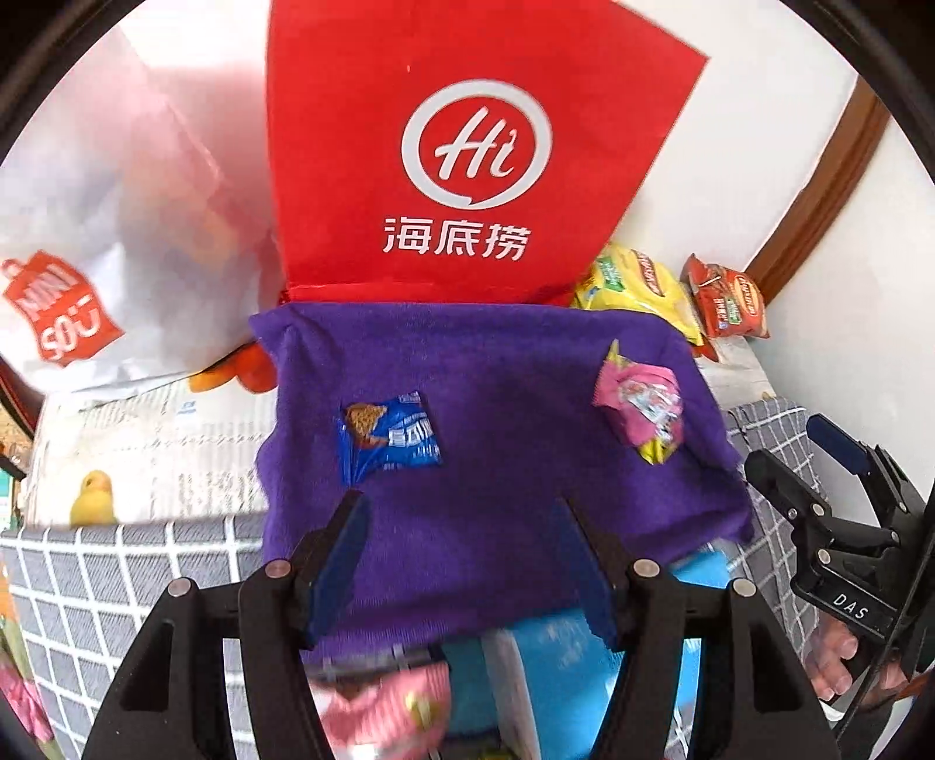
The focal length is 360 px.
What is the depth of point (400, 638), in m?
0.141
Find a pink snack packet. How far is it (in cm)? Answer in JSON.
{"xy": [643, 404], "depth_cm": 21.8}
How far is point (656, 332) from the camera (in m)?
0.304
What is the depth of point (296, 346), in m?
0.214
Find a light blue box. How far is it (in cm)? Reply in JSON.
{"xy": [556, 673], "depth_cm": 12.6}
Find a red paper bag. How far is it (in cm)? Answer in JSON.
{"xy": [445, 147], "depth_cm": 15.7}
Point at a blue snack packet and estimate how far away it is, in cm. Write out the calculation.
Position in the image: (389, 439)
Edge pixels: (339, 448), (431, 425)
Apparent size = √((431 − 339)² + (448 − 425)²) = 95 px
Real size ≈ 5.9 cm
Depth = focal length × real size ÷ apparent size = 360 × 5.9 ÷ 95 = 22.4 cm
